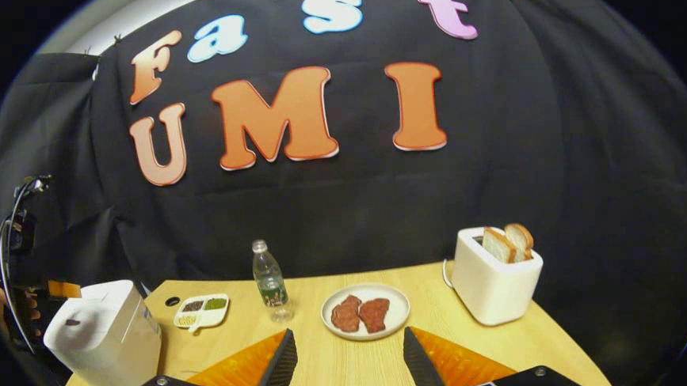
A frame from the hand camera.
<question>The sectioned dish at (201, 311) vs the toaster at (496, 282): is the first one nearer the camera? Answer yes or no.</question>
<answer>no</answer>
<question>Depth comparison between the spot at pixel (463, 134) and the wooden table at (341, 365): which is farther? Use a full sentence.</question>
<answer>Of the pair the spot at pixel (463, 134) and the wooden table at (341, 365), the one farther out is the spot at pixel (463, 134).</answer>
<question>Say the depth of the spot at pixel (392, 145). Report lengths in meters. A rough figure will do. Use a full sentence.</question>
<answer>The spot at pixel (392, 145) has a depth from the camera of 0.65 meters.</answer>
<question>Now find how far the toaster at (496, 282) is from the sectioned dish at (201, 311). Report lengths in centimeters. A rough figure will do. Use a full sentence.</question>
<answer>Going straight from the sectioned dish at (201, 311) to the toaster at (496, 282) covers 71 centimeters.</answer>
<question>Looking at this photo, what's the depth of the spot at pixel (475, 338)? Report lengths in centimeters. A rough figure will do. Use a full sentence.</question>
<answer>Seen from the camera, the spot at pixel (475, 338) lies at a depth of 36 centimeters.</answer>
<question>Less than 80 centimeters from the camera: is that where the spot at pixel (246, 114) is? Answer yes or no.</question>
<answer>yes</answer>
